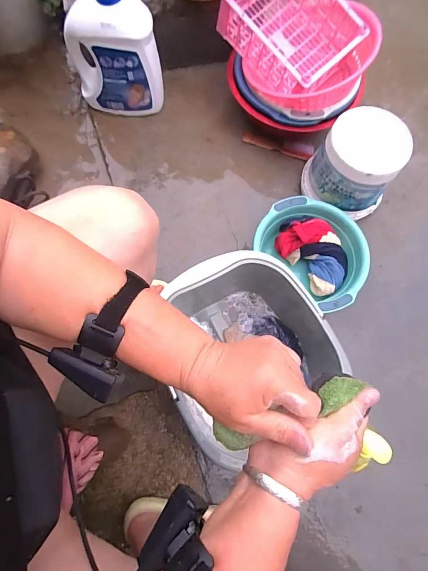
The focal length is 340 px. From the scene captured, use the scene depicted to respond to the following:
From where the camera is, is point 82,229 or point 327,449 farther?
point 82,229

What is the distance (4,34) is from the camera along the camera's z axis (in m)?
1.026

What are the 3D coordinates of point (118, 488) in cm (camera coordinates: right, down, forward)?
(-19.8, 42.0, 70.3)

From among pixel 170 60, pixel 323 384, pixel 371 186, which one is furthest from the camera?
pixel 170 60

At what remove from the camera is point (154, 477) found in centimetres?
71.4

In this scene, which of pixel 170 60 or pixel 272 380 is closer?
pixel 272 380

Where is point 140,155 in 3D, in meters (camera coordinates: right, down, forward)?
(-0.210, -0.369, 0.968)

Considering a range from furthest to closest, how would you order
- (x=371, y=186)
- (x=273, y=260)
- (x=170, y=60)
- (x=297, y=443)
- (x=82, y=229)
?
(x=170, y=60), (x=371, y=186), (x=273, y=260), (x=82, y=229), (x=297, y=443)

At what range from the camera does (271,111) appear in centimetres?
88.0

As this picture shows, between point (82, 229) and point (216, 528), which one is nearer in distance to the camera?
point (216, 528)

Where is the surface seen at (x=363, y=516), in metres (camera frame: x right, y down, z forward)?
(0.305, 0.472, 0.694)

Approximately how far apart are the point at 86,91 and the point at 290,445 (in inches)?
41.23

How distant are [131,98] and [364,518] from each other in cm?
115.6

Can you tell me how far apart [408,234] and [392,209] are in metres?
0.084

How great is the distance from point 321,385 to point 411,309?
2.226 feet

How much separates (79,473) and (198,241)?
1.787 feet

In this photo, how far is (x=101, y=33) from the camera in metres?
0.778

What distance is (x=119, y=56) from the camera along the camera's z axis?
0.822 m

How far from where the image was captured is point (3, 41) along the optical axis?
1033 millimetres

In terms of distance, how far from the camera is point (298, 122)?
2.877 feet

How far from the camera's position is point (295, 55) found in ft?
2.984

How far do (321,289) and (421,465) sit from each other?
0.430m

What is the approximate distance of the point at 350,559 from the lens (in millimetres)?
680
